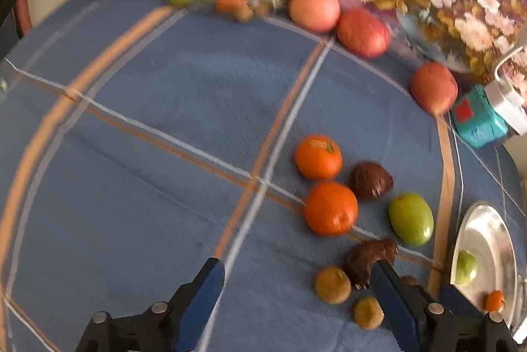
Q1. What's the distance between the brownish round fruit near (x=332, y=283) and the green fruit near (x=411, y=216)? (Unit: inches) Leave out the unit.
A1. 3.5

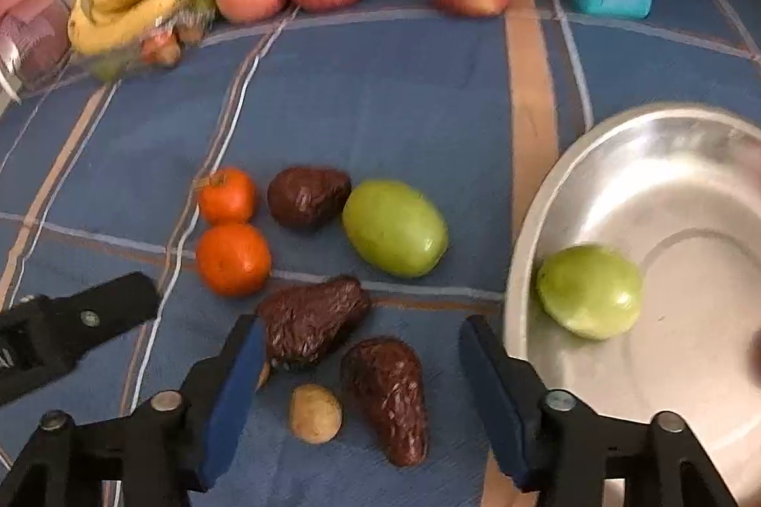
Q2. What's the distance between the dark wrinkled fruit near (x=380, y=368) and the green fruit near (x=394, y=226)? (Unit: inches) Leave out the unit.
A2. 2.4

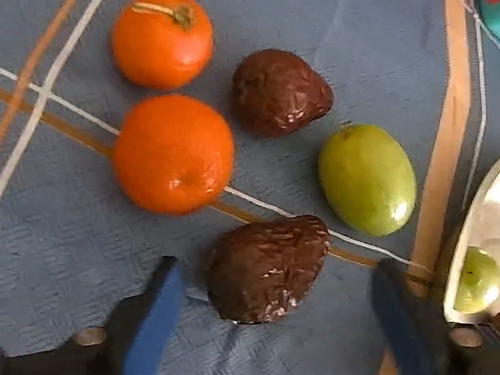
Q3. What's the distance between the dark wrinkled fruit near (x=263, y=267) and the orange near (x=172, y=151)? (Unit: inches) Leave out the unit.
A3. 1.8

